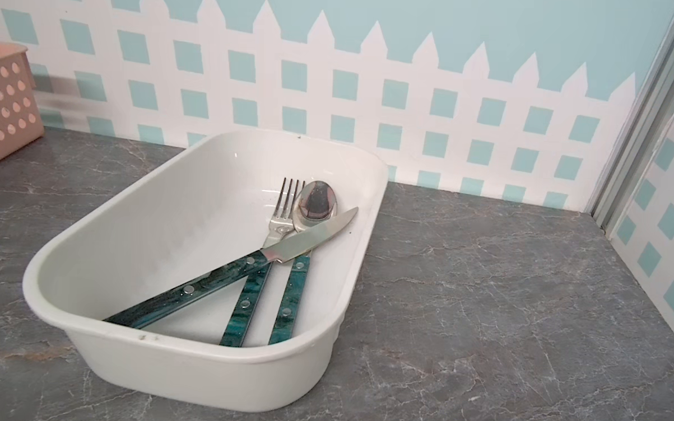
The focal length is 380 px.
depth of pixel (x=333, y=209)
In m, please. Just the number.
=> 0.367
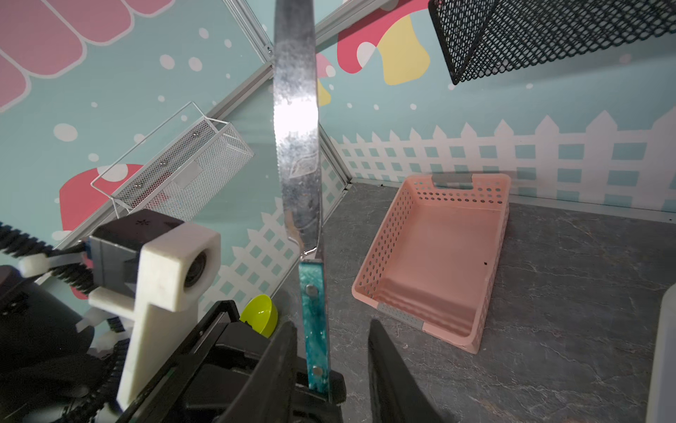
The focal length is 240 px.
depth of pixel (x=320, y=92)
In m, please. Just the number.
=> 0.662
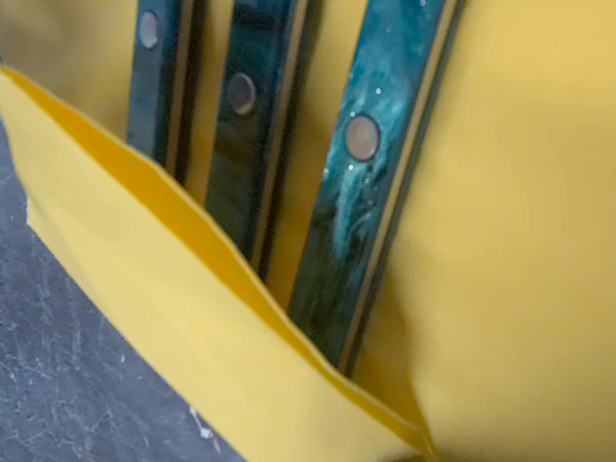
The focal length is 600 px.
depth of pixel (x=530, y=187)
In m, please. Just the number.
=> 0.076
